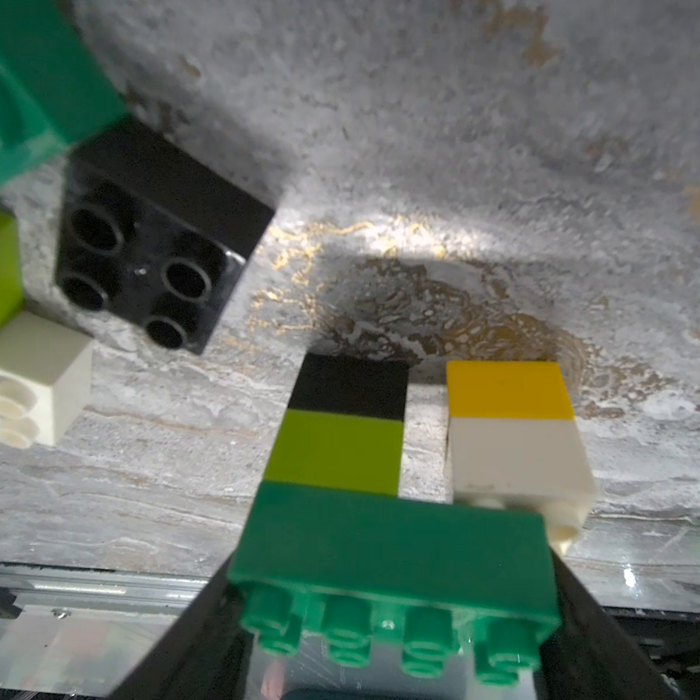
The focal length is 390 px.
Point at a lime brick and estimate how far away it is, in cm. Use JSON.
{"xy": [332, 450], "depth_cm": 9.0}
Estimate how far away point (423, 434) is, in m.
0.130
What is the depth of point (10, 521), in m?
0.193
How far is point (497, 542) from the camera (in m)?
0.075
